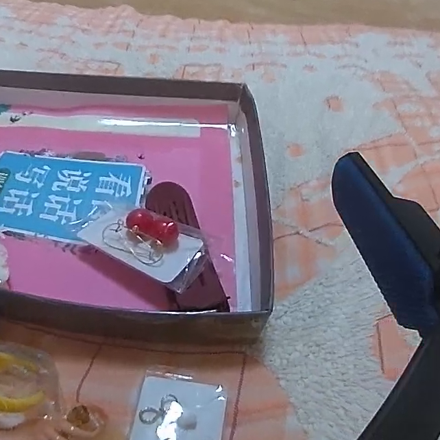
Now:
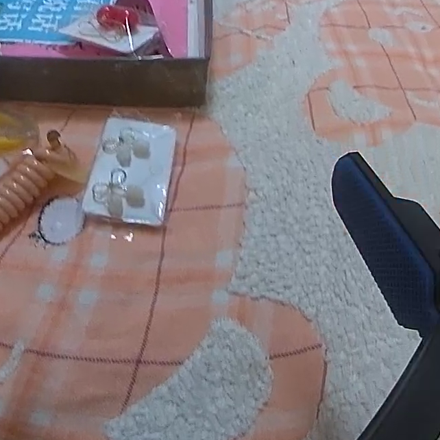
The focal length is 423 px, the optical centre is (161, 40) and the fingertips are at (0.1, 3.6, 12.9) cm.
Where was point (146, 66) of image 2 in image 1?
[192, 321]
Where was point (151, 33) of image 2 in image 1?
[194, 250]
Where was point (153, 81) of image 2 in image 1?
[199, 330]
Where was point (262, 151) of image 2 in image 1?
[325, 407]
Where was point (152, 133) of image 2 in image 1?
[199, 403]
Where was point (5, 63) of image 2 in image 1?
[15, 298]
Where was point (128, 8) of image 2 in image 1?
[164, 211]
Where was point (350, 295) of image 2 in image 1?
out of view
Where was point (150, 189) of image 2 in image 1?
out of view
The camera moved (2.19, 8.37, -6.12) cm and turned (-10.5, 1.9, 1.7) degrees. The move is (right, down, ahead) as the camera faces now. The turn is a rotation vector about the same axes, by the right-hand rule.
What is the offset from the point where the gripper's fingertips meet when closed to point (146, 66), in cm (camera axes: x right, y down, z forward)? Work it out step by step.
Same point in image 1: (192, 321)
Lens distortion: too large to triangulate
Depth ≈ 24.9 cm
Right of the camera = (x - centre x) · depth / focal length = (146 - 161) · 24.9 / 423 = -0.9 cm
Down from the camera = (y - centre y) · depth / focal length = (66 - 40) · 24.9 / 423 = 1.5 cm
From the fingertips = (right, down, depth) - fingertips = (-0.9, 1.5, 24.9) - (0.1, 3.6, 12.9) = (-1.0, -2.1, 12.0) cm
Would closing now pinch that exact spot? no
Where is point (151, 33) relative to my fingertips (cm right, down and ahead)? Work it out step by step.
Same point in image 1: (194, 250)
Lens distortion: too large to triangulate
Depth ≈ 30.1 cm
Right of the camera = (x - centre x) · depth / focal length = (151 - 161) · 30.1 / 423 = -0.7 cm
Down from the camera = (y - centre y) · depth / focal length = (33 - 40) · 30.1 / 423 = -0.5 cm
From the fingertips = (right, down, depth) - fingertips = (-0.7, -0.5, 30.1) - (0.1, 3.6, 12.9) = (-0.8, -4.1, 17.2) cm
Would closing now pinch that exact spot? no
